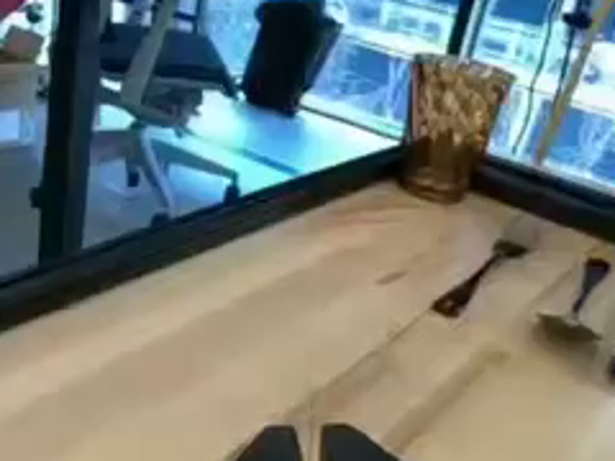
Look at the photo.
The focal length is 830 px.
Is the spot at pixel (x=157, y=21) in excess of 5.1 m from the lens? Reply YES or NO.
NO

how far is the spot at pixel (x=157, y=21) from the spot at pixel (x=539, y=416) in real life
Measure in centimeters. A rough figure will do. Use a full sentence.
The Euclidean distance from the spot at pixel (x=539, y=416) to the spot at pixel (x=157, y=21) measures 212 cm.

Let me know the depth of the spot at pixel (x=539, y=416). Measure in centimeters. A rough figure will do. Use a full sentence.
The camera is separated from the spot at pixel (x=539, y=416) by 46 cm.

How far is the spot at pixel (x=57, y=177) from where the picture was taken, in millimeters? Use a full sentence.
In this image, the depth of the spot at pixel (x=57, y=177) is roughly 1475 mm.

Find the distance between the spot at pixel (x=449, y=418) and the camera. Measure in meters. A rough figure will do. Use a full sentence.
Measured from the camera, the spot at pixel (x=449, y=418) is 0.44 m away.

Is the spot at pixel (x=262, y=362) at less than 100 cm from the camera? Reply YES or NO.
YES

